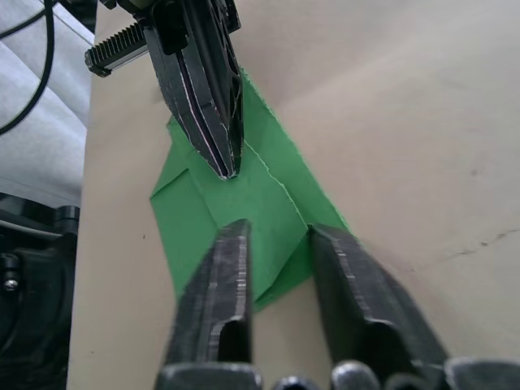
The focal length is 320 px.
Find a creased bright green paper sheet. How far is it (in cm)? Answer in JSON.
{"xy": [275, 192], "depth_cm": 11.8}
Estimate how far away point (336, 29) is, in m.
0.131
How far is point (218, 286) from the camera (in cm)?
6.5
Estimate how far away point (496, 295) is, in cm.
7.7
